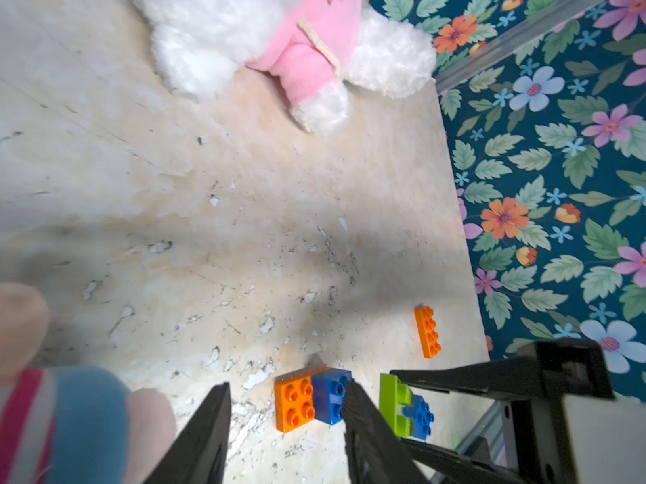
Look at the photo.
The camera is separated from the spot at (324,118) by 10.5 inches.
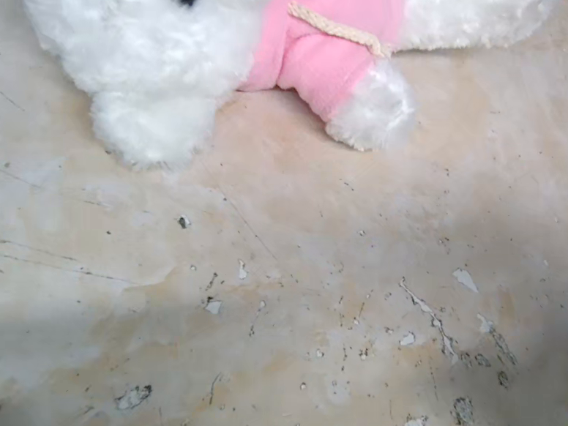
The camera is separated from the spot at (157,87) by 10.0 inches.
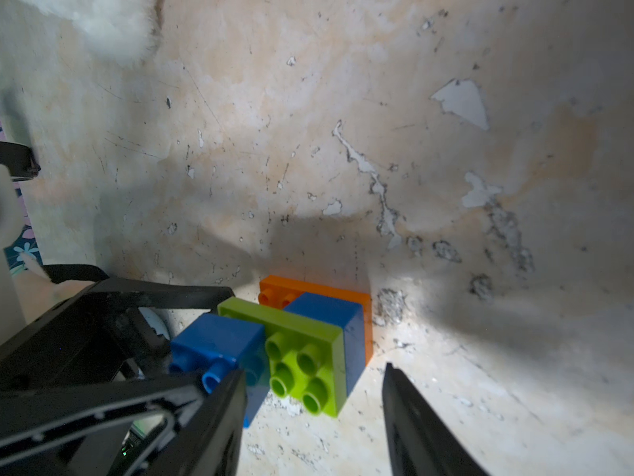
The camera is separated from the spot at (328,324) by 4.2 inches.
